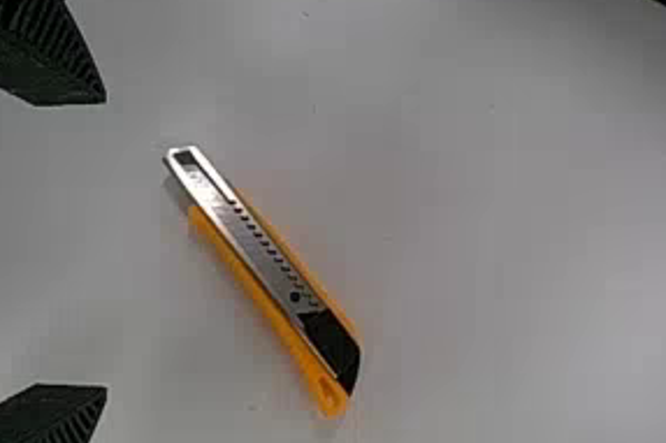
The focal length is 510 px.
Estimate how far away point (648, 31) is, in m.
0.377
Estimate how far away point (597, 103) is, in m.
0.344
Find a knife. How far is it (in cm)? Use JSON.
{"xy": [270, 277], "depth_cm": 24.5}
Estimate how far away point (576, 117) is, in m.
0.336
